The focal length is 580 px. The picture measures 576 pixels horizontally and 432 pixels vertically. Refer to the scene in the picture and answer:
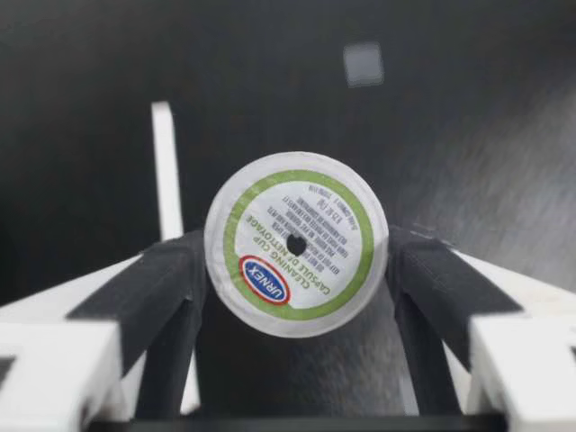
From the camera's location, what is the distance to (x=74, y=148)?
0.908 feet

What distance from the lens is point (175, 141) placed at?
278 millimetres

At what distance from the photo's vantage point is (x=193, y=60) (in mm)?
288

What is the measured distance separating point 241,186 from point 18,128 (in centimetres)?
20.4

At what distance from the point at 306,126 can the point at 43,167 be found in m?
0.128

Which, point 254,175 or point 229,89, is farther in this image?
point 229,89

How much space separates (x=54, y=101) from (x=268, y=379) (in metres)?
0.170

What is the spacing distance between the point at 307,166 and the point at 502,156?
18.2cm

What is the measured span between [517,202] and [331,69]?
11.1 centimetres

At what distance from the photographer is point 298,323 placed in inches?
4.91

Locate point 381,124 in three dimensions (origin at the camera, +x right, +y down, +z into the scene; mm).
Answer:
(37, -43, 281)

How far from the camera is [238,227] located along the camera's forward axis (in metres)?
0.124

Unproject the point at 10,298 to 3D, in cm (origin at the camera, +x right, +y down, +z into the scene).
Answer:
(-13.4, 3.9, 26.0)

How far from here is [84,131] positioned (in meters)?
0.279

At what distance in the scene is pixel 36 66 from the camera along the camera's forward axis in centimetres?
28.7

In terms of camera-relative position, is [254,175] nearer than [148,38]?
Yes

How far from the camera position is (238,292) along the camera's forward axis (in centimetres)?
12.5

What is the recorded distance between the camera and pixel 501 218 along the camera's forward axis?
0.270 m

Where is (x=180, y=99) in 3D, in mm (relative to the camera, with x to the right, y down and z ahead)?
(-62, -56, 283)

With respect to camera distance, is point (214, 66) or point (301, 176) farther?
point (214, 66)

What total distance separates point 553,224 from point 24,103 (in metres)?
0.262
